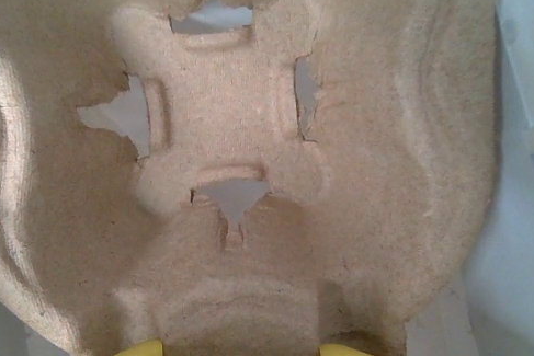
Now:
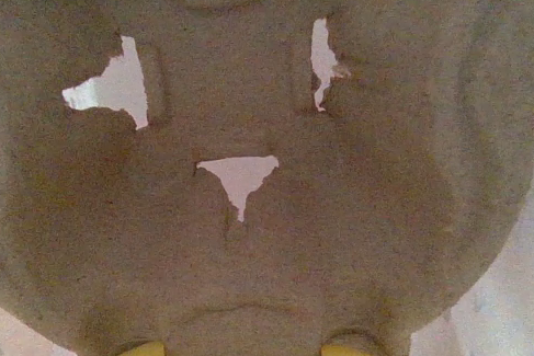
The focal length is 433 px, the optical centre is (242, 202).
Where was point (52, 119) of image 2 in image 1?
moved
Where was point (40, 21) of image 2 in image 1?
moved
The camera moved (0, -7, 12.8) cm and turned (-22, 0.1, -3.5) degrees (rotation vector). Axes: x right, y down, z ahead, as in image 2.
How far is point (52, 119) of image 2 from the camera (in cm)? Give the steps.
Match in image 1: it moved, so can't triangulate
Depth ≈ 8.9 cm
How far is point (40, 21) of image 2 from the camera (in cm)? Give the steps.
Match in image 1: it moved, so can't triangulate
Depth ≈ 8.4 cm
